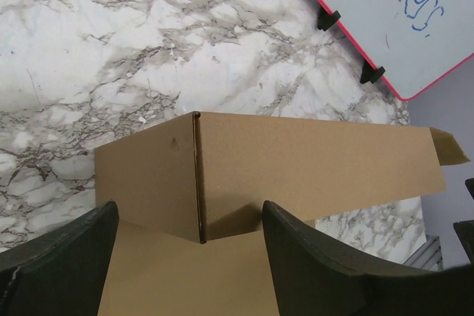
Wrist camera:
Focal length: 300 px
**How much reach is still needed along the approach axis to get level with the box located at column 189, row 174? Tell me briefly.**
Looks like 0.008 meters.

